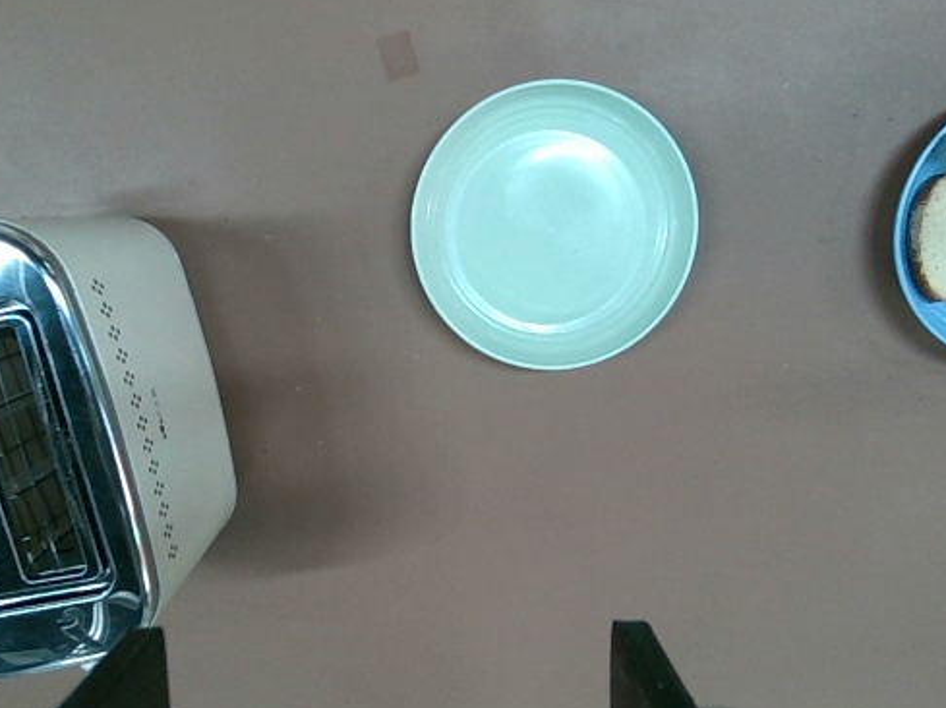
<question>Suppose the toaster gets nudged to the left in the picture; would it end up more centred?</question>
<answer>no</answer>
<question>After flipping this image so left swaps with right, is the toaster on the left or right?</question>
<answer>right</answer>
